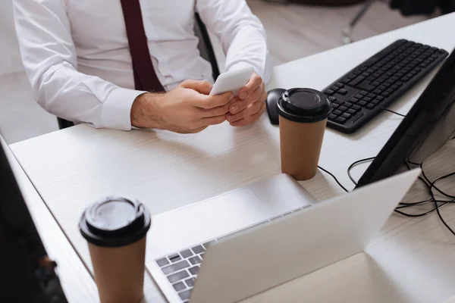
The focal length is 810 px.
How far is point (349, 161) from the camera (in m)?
1.447
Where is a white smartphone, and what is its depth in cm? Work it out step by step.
Pixel: (232, 81)
Opposite edges: (210, 92), (253, 70)
Apparent span = sqrt((253 - 210)^2 + (92 - 70)^2) = 48 px
Real span: about 8.4 cm
Distance = focal length * real span / apparent span = 810 * 8.4 / 48 = 141.8 cm
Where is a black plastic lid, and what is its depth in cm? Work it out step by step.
Pixel: (114, 222)
Opposite edges: (79, 226), (150, 217)
Apparent span = sqrt((150 - 79)^2 + (226 - 217)^2) = 72 px
Real span: about 9.6 cm
Distance = focal length * real span / apparent span = 810 * 9.6 / 72 = 108.0 cm
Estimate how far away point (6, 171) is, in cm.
93.2
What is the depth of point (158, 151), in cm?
147.4
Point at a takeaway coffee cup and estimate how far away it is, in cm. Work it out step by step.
Pixel: (302, 130)
Opposite edges: (298, 179), (305, 89)
Apparent span = sqrt((305 - 298)^2 + (179 - 89)^2) = 90 px
Real span: about 15.2 cm
Distance = focal length * real span / apparent span = 810 * 15.2 / 90 = 136.8 cm
